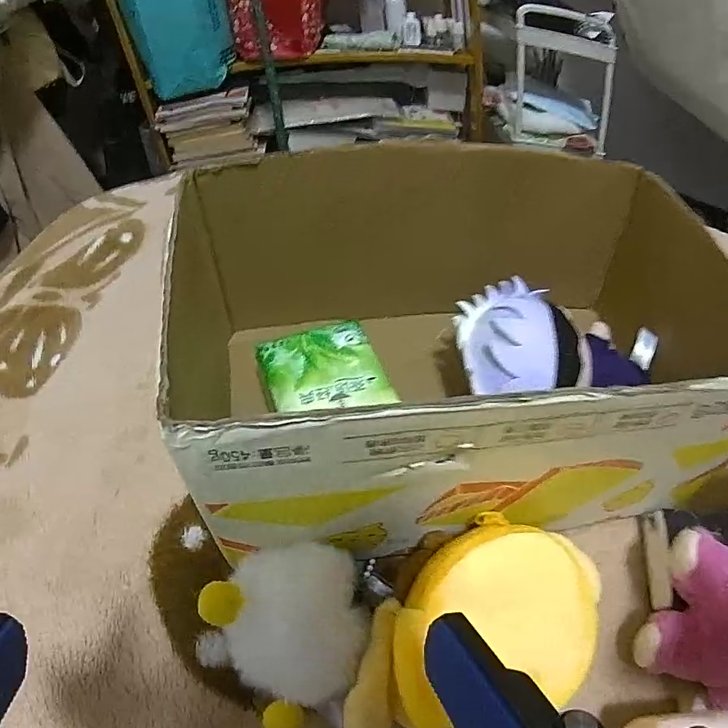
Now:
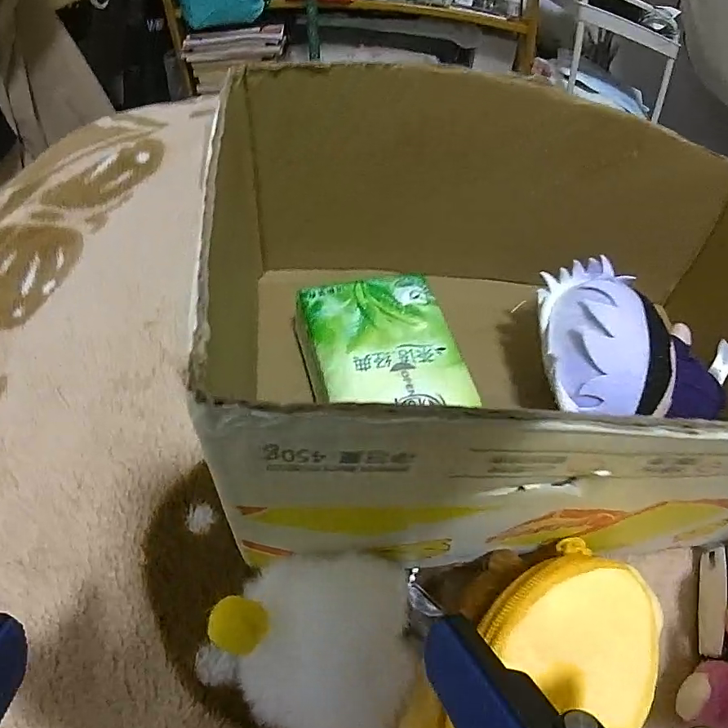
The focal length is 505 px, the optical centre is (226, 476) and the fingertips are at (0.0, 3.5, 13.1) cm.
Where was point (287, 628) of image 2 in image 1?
[258, 602]
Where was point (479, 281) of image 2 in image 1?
[409, 317]
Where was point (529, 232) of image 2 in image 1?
[450, 266]
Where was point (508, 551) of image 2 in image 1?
[440, 531]
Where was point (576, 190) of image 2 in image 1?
[485, 224]
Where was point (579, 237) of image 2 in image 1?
[499, 262]
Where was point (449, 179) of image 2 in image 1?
[371, 236]
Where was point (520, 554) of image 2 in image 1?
[452, 534]
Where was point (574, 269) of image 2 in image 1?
[489, 294]
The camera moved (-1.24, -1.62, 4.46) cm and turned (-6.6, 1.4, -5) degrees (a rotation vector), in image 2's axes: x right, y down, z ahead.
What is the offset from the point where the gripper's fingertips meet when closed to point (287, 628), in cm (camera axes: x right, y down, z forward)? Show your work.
Same point in image 1: (258, 602)
Lens distortion: small
Without the rotation = (258, 602) rotated by (6.6, -1.4, 5) degrees = (237, 543)
Parallax in y = 543 - 628 = -85 px
Pixels from centre = 543 - 476 = 67 px
Depth = (focal length * move down - pixels from centre * move ahead) / parallax = (505 * (-1.62) - 67 * 4.46) / (-85) = (-818.1 - 298.82) / (-85) = -1116.92 / (-85) = 13.1 cm
Right of the camera ~ 1.7 cm
Down from the camera ~ 4.1 cm
Offset = (right, down, depth) - fingertips = (1.7, 4.1, 13.1) - (0.0, 3.5, 13.1) = (1.7, 0.6, 0.0) cm
Between the fingers? yes
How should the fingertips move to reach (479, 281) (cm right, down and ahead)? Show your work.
Same point in image 1: (409, 317)
Lens distortion: too large to triangulate
Depth by eye ~ 21.1 cm
Right of the camera ~ 12.4 cm
Down from the camera ~ -9.6 cm
Offset = (right, down, depth) - fingertips = (12.4, -9.6, 21.1) - (0.0, 3.5, 13.1) = (12.4, -13.1, 8.0) cm
Between the fingers? no
